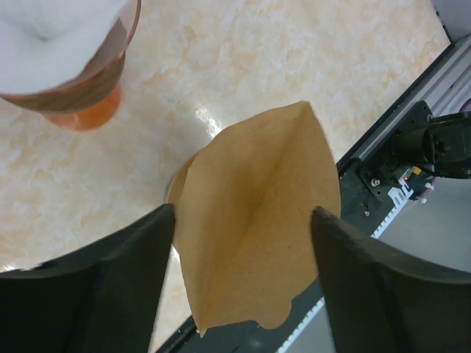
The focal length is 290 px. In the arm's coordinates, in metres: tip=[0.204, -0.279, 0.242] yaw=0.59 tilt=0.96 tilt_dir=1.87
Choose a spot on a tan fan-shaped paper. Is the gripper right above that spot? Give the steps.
Tan fan-shaped paper: at (257, 168)
Spot straight below the gripper: (175, 197)
Offset right in the picture ≈ 0.018 m
Offset up in the picture ≈ 0.024 m
Picture right, in the arm's axes = (cos(yaw), sin(yaw)) = (cos(0.59), sin(0.59)) = (0.831, 0.556)
Picture up, in the arm's axes = (-sin(yaw), cos(yaw)) = (-0.556, 0.831)
Move = offset right × picture right + offset up × picture up = 0.018 × (0.831, 0.556) + 0.024 × (-0.556, 0.831) = (0.002, 0.030) m
Target = tip + move = (0.204, -0.279) + (0.002, 0.030) = (0.206, -0.249) m
Length of the move = √(0.002² + 0.030²) = 0.030 m
Lined up (within 0.02 m)? 0.030 ≥ 0.02, so no
